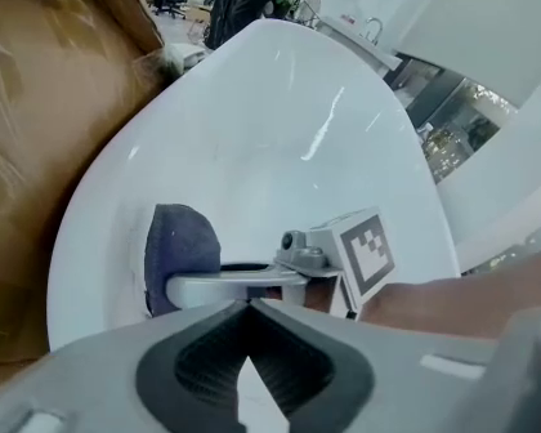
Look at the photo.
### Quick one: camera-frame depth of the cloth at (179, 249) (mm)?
The cloth at (179, 249) sits about 144 millimeters away.

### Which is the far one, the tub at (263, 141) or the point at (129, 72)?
The tub at (263, 141).

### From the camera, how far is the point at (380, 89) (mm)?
Somewhere near 727 millimeters.

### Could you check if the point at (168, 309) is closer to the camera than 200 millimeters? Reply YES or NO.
YES

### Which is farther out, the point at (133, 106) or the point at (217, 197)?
That's the point at (217, 197).

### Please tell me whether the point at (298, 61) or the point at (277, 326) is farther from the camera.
The point at (298, 61), I'd say.

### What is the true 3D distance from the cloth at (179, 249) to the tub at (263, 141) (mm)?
Estimated: 787 millimeters.

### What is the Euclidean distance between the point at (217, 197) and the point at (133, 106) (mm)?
I get 435 millimeters.

